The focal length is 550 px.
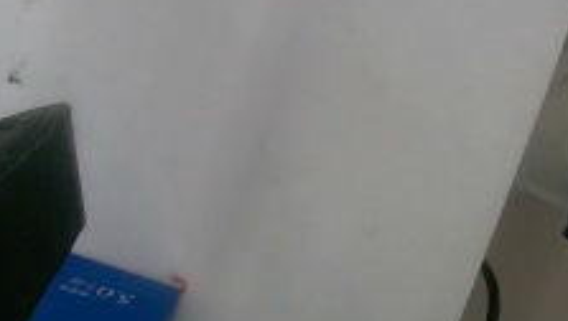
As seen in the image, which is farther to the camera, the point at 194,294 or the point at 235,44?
the point at 194,294

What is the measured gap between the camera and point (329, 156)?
11.02 inches

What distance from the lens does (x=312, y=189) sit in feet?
0.930

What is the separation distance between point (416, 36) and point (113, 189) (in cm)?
17.1

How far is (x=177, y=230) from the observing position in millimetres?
289

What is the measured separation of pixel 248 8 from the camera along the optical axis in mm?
266

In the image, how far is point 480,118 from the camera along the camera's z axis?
0.275 metres

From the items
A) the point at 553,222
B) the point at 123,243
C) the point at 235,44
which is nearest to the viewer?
the point at 235,44

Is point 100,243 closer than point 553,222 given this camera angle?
Yes

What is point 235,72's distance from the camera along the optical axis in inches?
10.71

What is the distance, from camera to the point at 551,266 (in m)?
0.991

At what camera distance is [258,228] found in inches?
11.34

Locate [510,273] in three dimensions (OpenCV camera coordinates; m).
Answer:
(0.396, 0.196, 0.996)

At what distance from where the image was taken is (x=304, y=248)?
0.951 ft

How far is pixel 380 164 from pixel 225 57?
0.094m

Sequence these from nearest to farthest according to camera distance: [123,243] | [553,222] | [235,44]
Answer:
[235,44] → [123,243] → [553,222]

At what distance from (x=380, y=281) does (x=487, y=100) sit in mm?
106

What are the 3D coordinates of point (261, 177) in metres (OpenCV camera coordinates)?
(-0.012, 0.008, 0.283)

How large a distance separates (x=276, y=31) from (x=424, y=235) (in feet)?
0.418

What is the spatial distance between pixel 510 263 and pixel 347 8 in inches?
33.52

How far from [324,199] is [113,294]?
0.113 m

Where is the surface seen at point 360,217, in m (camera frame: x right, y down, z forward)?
(0.039, 0.029, 0.286)

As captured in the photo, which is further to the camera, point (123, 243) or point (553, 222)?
point (553, 222)
